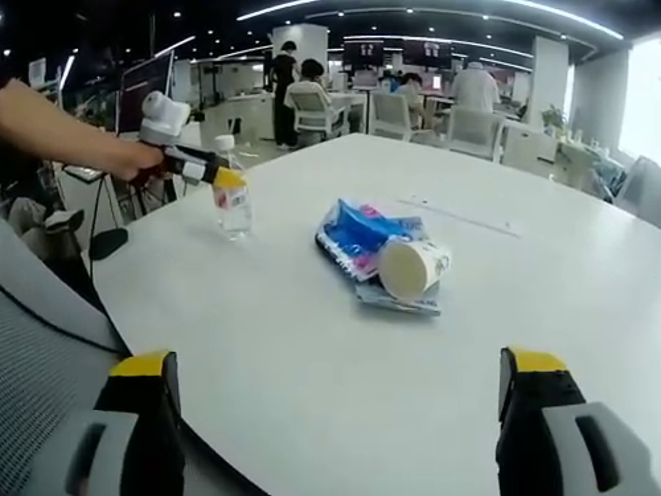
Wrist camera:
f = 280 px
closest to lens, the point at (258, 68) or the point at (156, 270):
point at (156, 270)
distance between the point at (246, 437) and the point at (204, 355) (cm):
11.1
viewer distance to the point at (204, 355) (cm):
27.7
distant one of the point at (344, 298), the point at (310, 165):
point at (310, 165)
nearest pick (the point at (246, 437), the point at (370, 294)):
point at (246, 437)
